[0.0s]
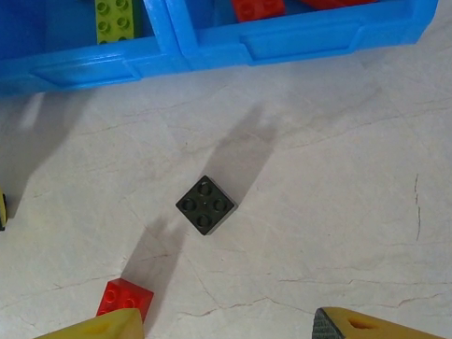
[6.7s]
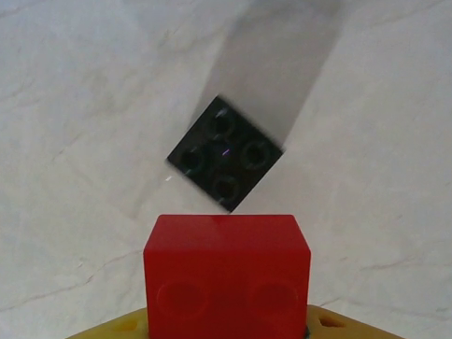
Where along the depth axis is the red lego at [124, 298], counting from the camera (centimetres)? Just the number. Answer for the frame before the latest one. 26.3
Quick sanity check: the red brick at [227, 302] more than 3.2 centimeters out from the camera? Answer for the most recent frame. yes
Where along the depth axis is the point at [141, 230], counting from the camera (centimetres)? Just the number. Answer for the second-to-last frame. 28.9
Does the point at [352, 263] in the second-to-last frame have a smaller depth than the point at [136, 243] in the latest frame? no
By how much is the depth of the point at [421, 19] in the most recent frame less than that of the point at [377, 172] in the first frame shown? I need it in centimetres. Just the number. 12.0
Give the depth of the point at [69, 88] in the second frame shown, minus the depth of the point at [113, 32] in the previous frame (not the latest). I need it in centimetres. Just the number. -13.7
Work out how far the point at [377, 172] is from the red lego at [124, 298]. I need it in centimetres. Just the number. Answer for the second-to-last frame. 20.4
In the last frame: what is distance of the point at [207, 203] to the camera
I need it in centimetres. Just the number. 15.5
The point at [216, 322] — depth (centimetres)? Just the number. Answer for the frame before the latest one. 26.7
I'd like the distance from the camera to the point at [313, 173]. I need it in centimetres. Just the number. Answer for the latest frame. 15.1
